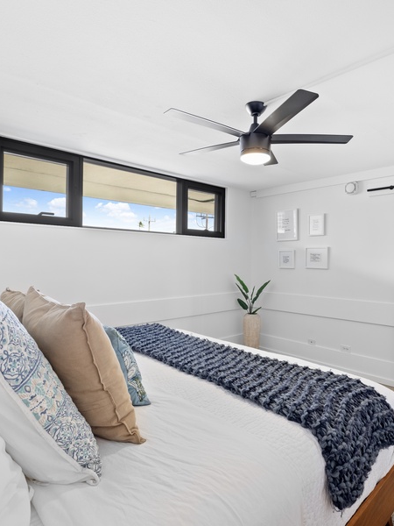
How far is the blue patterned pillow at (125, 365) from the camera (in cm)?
147.4
